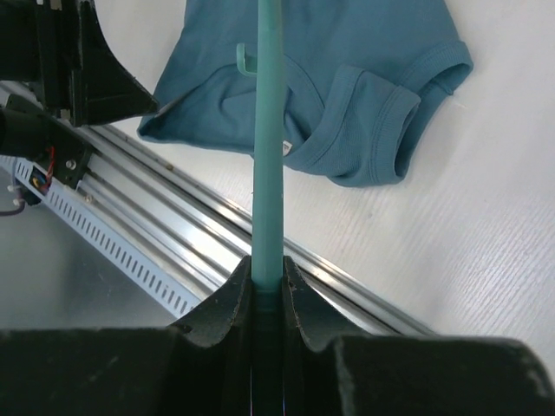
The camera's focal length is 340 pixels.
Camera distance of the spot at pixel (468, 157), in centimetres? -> 27.5
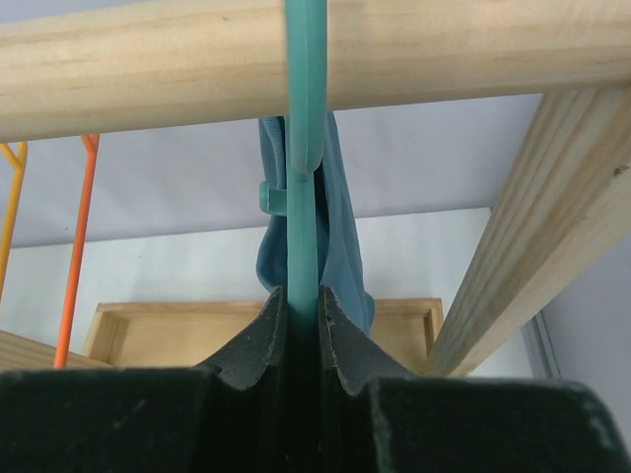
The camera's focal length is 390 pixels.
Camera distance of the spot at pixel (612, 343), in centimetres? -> 43.1
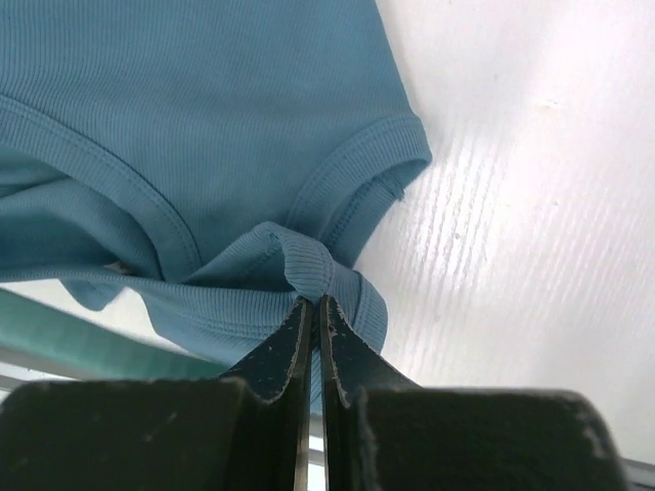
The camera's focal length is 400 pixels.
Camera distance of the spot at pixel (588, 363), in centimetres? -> 21.3
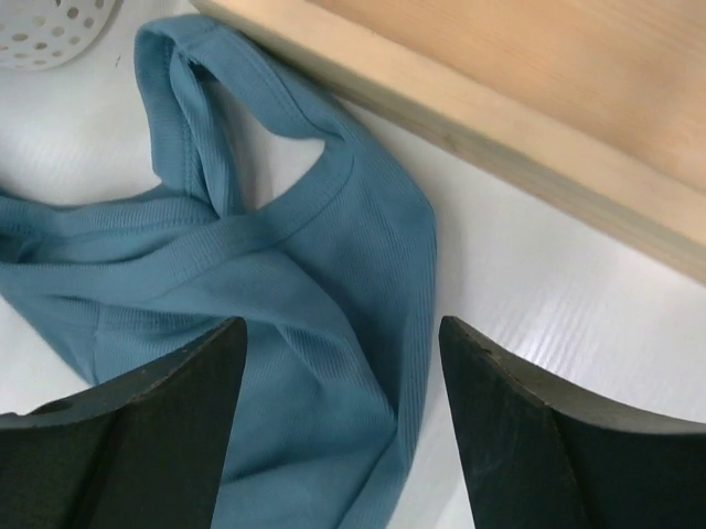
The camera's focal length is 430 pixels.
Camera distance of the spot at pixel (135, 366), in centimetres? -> 21.5
